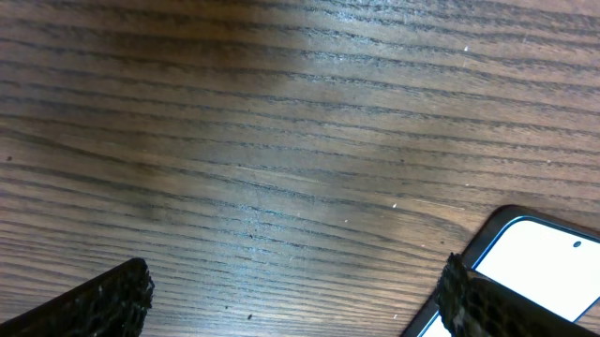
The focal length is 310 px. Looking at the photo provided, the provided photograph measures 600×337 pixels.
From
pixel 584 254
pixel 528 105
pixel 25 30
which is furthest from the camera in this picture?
pixel 584 254

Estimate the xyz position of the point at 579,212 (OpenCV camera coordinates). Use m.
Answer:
(0.120, 0.019, 0.129)

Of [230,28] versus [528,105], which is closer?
[230,28]

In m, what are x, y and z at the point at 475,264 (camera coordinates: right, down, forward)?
(0.073, 0.040, 0.126)

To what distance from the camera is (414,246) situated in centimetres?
12.7

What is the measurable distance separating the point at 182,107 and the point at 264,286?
8.0 cm

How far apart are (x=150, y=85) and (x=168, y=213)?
0.045 m

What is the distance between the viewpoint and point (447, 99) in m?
0.100

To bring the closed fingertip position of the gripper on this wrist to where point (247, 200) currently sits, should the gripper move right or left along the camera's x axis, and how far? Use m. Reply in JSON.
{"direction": "left", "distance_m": 0.018}

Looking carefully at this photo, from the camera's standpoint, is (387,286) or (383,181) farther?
(387,286)

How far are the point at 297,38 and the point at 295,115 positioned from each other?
0.023 m

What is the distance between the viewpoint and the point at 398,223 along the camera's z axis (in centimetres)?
12.1

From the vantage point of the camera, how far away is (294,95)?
94mm

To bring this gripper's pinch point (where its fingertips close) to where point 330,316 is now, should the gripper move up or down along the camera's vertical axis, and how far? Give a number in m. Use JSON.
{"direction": "down", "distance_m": 0.035}

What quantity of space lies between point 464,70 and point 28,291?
0.577 ft

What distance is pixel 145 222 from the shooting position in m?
0.108

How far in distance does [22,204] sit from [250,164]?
0.076 m

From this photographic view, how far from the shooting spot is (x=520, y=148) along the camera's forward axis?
0.112 m

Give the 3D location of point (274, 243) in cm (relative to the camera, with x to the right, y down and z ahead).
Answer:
(-1.0, 2.9, 11.8)

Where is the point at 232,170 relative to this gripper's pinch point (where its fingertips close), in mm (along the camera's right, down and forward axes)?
(-22, -33, 8)

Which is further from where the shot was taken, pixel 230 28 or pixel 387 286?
pixel 387 286

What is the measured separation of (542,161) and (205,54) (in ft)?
0.415

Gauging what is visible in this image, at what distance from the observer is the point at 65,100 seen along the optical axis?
8.7 cm

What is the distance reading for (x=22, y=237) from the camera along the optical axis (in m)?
0.105

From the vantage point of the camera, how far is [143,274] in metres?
0.092

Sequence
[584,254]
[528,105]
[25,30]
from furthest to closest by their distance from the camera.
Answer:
[584,254] > [528,105] > [25,30]

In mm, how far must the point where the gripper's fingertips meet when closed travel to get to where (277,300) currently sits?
45
